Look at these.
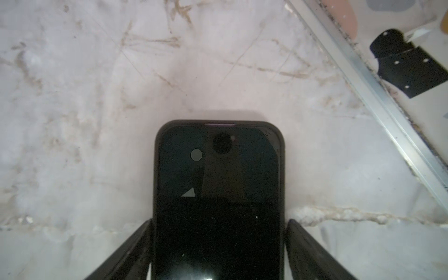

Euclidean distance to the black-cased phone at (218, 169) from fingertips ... 3.4 cm.
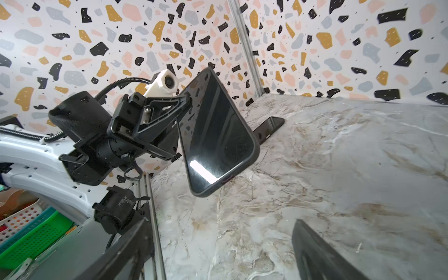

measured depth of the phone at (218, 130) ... 15.1 cm.
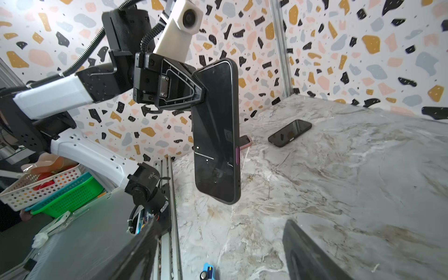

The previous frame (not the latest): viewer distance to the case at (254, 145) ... 12.1 cm.
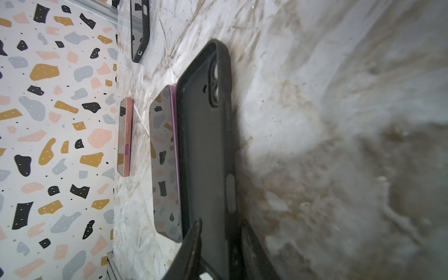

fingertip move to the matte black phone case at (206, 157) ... Left: 1.0 cm; up: 2.1 cm; forward: 4.0 cm.
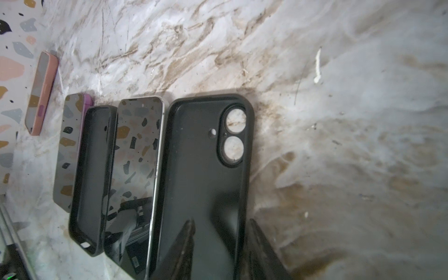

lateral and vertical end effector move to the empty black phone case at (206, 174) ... Left: 0.9 cm; up: 1.4 cm.
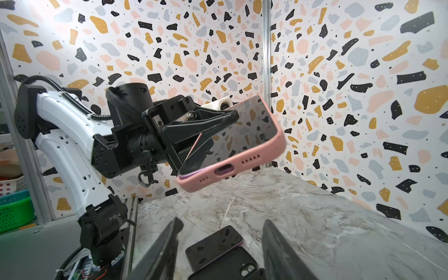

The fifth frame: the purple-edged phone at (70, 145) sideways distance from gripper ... Left: 20.1 cm.
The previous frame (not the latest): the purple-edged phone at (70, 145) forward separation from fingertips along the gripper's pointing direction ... 12.7 cm.
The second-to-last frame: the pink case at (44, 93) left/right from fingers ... Left: 32.1 cm.
